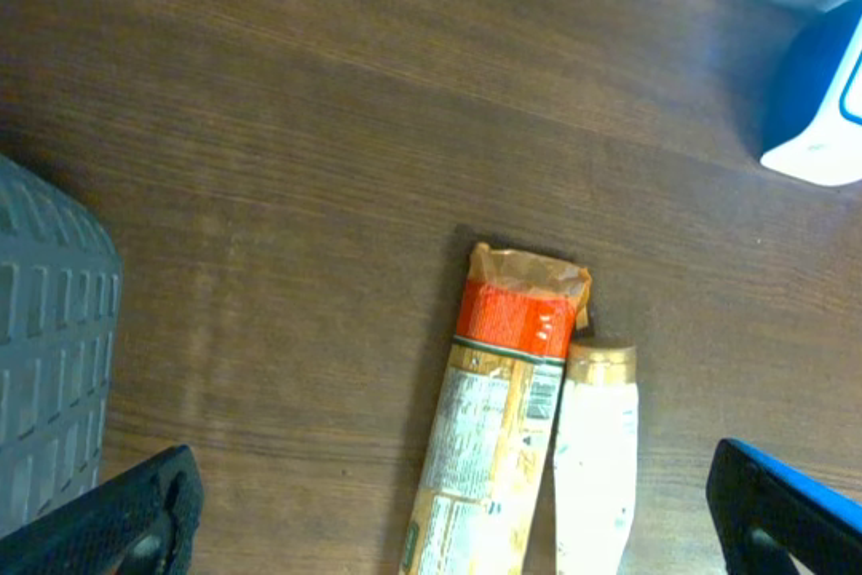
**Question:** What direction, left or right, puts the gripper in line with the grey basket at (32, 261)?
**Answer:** Left.

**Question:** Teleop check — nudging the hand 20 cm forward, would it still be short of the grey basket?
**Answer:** No.

